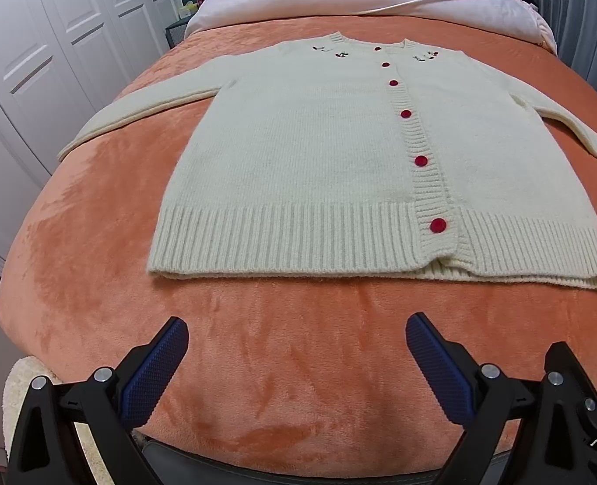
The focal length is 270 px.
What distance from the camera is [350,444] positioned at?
13.0 cm

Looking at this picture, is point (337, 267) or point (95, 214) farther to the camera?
point (95, 214)

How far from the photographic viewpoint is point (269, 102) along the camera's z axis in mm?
322

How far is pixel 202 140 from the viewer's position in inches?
11.38

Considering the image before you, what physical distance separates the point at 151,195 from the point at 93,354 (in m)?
0.17

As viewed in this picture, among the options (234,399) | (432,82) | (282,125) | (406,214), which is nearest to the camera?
(234,399)

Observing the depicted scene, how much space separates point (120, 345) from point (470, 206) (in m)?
0.32

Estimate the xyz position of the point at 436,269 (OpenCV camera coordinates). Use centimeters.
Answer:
(10.2, 2.0, 18.3)

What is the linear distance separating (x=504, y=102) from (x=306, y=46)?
1.293 ft

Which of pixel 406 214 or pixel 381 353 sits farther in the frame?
pixel 406 214

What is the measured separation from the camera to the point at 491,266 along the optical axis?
0.564 feet

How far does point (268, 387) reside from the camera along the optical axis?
0.15 metres

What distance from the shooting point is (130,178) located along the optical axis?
0.28 m

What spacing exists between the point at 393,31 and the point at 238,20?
20.76 inches

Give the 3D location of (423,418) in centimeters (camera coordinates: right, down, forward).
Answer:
(7.9, 11.1, 13.2)

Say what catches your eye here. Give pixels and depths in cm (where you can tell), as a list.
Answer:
- pink duvet (362, 1)
- orange bed cover (279, 347): 16.9 cm
- cream knit cardigan (318, 163): 24.7 cm

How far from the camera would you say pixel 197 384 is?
0.16 m

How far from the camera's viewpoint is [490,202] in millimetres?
207
